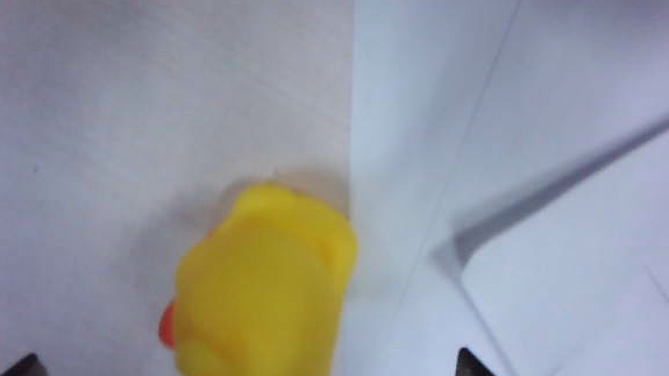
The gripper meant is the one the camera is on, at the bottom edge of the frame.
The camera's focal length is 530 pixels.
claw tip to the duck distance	0.6 cm
